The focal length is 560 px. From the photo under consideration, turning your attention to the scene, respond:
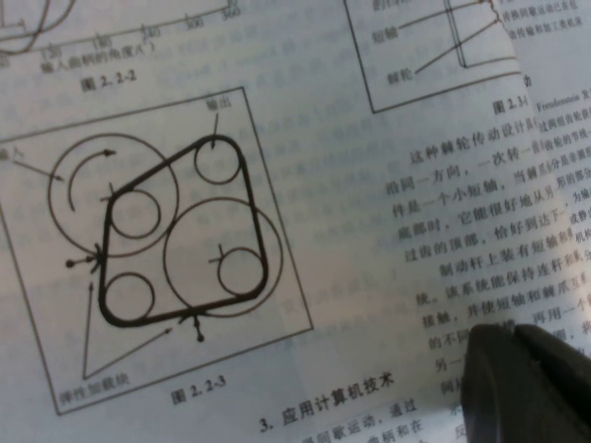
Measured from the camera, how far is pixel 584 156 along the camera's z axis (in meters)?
0.12

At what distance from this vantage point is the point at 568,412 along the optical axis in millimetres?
79

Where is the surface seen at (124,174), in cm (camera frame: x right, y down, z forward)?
(-3.1, -1.0, 10.5)

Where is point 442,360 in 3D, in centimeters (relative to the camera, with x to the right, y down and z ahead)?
(3.0, 2.6, 11.2)

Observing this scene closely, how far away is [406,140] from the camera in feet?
0.37

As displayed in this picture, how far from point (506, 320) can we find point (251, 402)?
2.13 inches

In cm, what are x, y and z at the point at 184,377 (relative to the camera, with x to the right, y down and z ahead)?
(-2.0, 2.8, 10.4)

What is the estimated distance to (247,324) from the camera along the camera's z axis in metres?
0.11

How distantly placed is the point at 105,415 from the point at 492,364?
0.226ft

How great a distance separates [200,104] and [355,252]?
42 mm

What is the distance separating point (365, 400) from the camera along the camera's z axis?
0.11 meters

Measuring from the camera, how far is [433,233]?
11.3 centimetres

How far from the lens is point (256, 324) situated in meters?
0.11

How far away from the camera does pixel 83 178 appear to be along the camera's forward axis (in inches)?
4.09

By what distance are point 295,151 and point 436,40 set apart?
39 millimetres

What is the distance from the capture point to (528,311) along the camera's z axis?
0.12 m

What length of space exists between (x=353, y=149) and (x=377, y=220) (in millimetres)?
15
